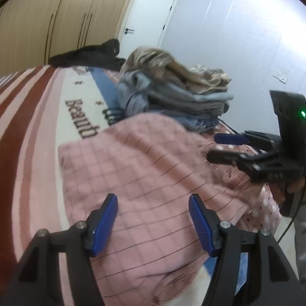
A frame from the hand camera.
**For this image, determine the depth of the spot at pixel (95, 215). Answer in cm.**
Depth: 8.3 cm.

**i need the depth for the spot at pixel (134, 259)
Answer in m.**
Its depth is about 0.092 m.

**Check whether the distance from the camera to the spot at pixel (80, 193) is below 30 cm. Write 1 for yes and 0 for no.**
1

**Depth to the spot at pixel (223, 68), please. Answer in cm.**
I'd estimate 145.4 cm.

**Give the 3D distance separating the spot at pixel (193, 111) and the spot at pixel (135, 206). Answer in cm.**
I get 25.9 cm.

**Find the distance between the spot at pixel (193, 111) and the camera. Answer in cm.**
It's roughly 31.5 cm from the lens.

